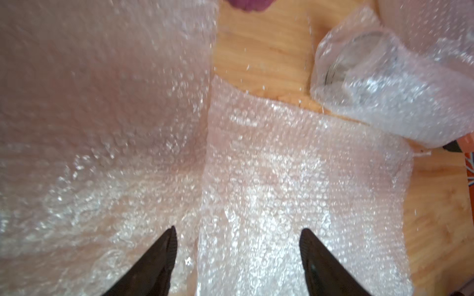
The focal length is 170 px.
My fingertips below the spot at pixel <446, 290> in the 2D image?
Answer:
no
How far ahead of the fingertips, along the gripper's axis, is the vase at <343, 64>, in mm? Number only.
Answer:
179
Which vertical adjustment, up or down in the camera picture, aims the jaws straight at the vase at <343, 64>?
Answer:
up
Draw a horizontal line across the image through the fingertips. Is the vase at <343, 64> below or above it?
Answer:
above
